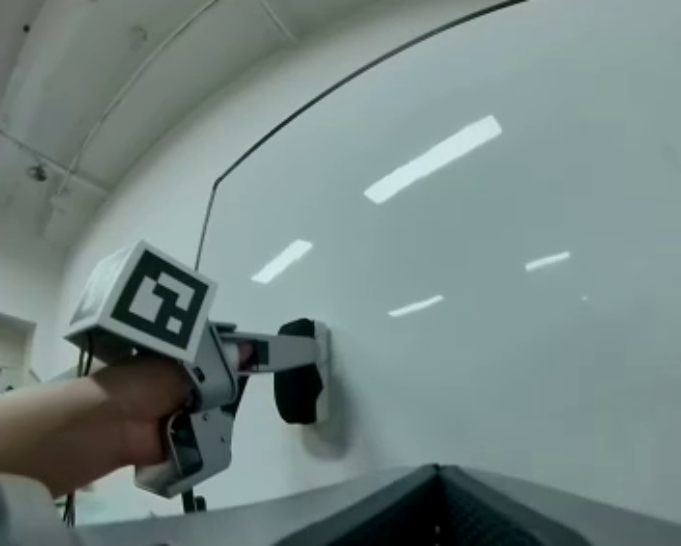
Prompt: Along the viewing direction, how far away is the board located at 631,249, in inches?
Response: The depth is 6 in.

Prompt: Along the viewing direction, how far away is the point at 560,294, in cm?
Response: Its depth is about 18 cm.

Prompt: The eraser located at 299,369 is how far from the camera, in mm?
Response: It's 292 mm away.

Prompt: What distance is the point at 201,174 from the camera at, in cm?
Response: Depth: 135 cm.

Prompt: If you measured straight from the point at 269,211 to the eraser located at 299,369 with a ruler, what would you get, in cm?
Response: Just about 32 cm.

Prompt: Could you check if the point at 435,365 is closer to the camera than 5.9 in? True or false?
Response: false

